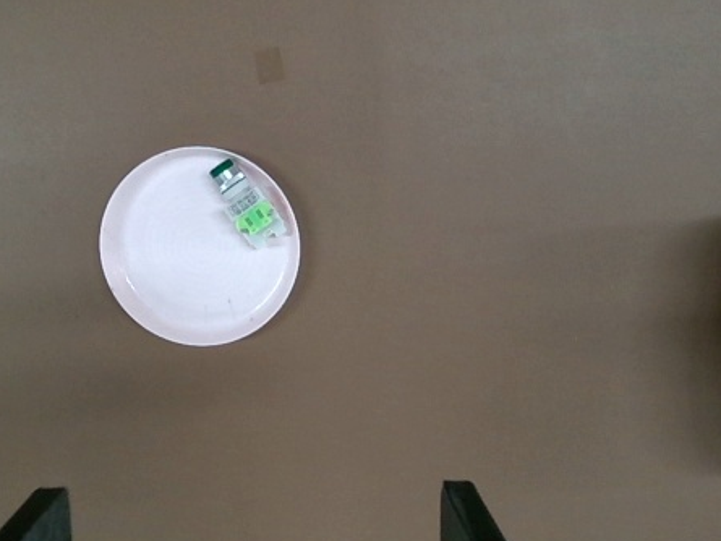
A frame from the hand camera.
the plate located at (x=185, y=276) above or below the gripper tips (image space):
above
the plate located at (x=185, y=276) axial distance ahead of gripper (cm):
43.2
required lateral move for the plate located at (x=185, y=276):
left
